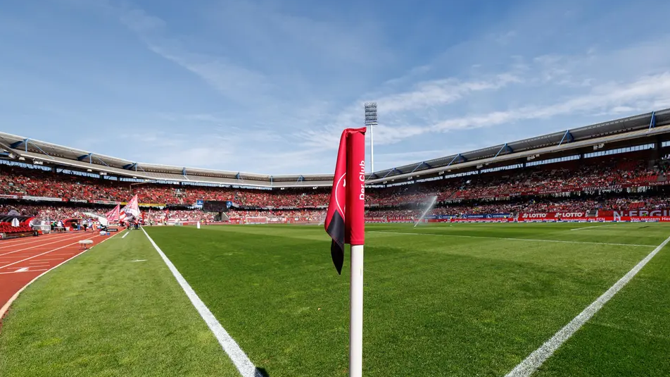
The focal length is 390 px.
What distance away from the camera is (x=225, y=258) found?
12.1 meters

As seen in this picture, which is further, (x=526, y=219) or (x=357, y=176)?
(x=526, y=219)

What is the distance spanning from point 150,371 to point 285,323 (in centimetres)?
173

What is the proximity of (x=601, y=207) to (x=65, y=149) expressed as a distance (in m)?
69.1

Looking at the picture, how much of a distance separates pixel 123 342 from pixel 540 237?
57.4 feet

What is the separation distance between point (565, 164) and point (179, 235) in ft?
159

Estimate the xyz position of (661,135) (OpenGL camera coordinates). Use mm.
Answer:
(35736, 5577, -40926)

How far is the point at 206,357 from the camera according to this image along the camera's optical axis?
4088mm

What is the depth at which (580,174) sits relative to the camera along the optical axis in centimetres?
4829

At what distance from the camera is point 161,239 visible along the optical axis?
899 inches

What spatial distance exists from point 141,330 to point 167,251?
34.2 ft

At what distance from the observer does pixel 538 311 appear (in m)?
5.16

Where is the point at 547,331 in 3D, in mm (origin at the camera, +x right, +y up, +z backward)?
(2563, -1722, -4353)

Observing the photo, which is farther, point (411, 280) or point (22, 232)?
point (22, 232)

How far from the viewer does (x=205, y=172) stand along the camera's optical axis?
7846 cm

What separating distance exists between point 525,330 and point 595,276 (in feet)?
13.7

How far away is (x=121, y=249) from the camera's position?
16.7 meters

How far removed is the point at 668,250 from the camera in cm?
1109

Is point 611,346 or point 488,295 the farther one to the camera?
point 488,295

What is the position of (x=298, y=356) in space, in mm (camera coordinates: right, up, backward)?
(-370, -1792, -4007)

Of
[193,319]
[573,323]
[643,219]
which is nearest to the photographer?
[573,323]

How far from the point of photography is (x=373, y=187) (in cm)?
7813

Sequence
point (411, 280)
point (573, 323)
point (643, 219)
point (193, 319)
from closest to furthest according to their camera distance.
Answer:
point (573, 323)
point (193, 319)
point (411, 280)
point (643, 219)
